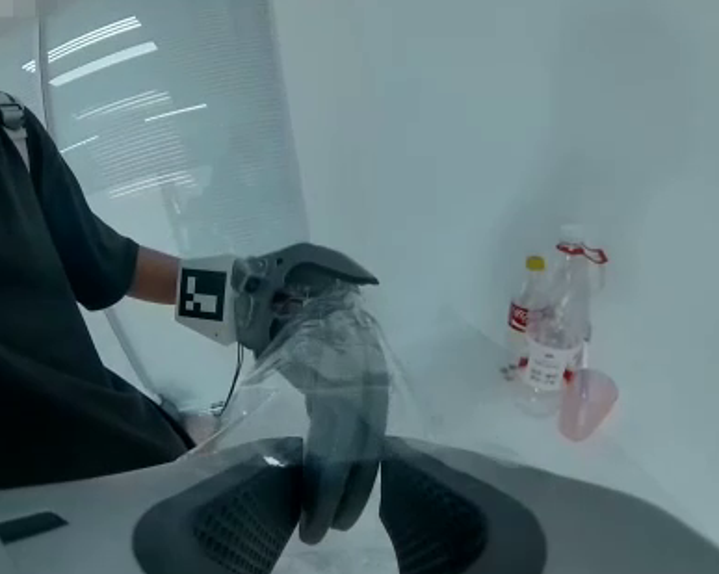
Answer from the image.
Depth comparison of the point at (x=385, y=188) and the point at (x=285, y=290): the farther is the point at (x=385, y=188).
Given the point at (x=201, y=220) and the point at (x=560, y=78), the farther one from the lens is the point at (x=201, y=220).
The distance of the point at (x=285, y=290) from the point at (x=385, y=188) is about 24.4 in.
The scene depth at the point at (x=114, y=125) is 36.1 in.
In this image, the depth of the point at (x=313, y=199) is roughly 48.8 in.
